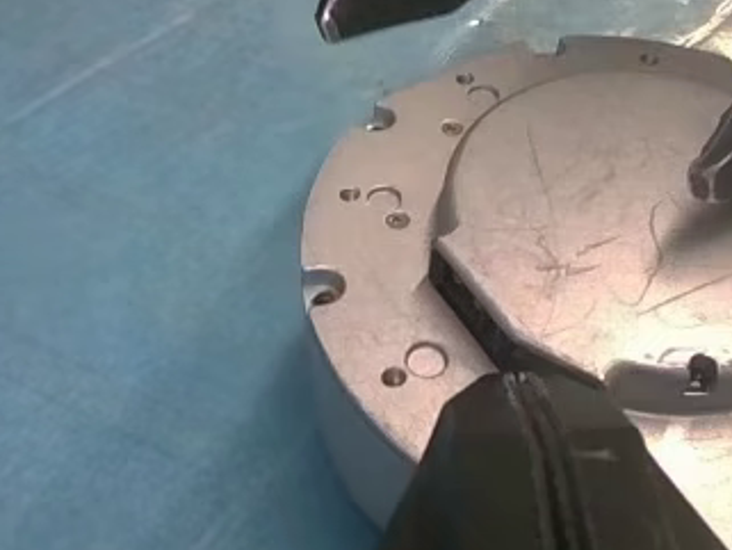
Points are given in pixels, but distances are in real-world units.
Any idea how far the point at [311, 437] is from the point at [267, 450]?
0.007 metres
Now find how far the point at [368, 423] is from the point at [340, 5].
0.069 metres
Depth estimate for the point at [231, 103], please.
0.214 metres
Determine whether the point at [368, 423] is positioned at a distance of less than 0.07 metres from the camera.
no
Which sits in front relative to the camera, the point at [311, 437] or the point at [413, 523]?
the point at [413, 523]
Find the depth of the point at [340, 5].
0.142 metres
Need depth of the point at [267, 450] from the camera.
0.142 metres
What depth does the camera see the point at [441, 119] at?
0.141 metres
